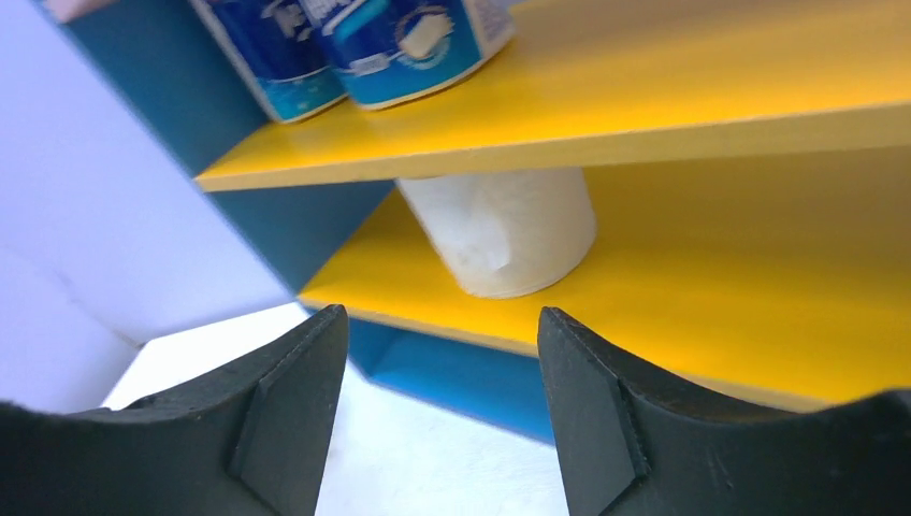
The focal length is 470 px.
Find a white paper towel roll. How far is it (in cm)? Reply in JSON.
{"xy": [507, 223], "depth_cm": 26.8}
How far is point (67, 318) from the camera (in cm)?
75.1
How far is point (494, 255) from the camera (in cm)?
28.3
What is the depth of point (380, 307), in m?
0.361
